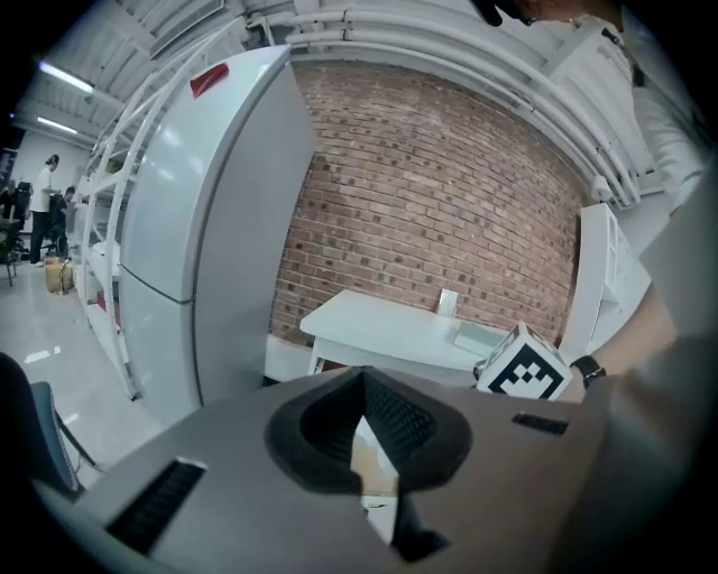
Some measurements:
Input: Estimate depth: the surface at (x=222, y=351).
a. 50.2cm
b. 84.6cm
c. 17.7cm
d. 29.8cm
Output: a
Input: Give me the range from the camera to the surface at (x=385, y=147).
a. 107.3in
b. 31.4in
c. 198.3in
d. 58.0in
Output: b
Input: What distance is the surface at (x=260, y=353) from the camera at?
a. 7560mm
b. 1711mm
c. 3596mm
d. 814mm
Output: d
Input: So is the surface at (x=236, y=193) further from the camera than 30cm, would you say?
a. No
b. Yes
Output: b
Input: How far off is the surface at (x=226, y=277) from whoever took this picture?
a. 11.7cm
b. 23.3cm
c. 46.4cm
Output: c
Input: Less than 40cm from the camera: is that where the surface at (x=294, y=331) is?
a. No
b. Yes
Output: a
